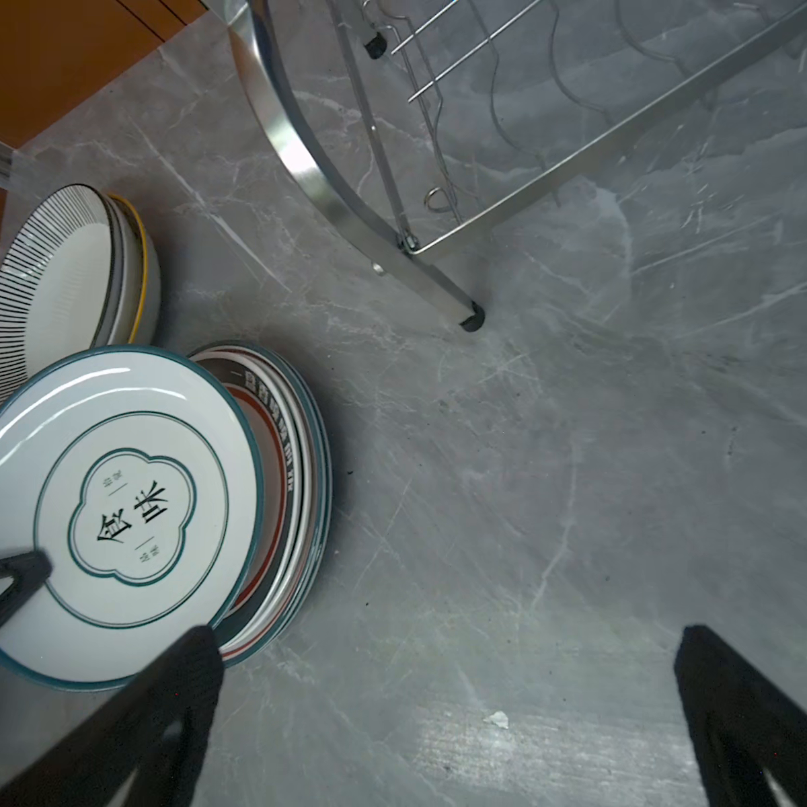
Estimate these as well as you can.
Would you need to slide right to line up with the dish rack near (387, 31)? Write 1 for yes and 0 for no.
0

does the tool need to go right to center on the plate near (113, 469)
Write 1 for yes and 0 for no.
0

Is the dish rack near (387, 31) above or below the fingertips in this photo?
The dish rack near (387, 31) appears above the fingertips in the photo.

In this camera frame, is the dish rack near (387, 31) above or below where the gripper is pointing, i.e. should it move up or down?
It's up.

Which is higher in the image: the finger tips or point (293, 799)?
The finger tips are higher in the image.

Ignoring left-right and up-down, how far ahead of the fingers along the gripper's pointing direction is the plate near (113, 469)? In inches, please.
The plate near (113, 469): 7.0 in.

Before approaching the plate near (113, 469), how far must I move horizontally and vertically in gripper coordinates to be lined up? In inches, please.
The gripper should go 8.8 in left and 3.3 in down.

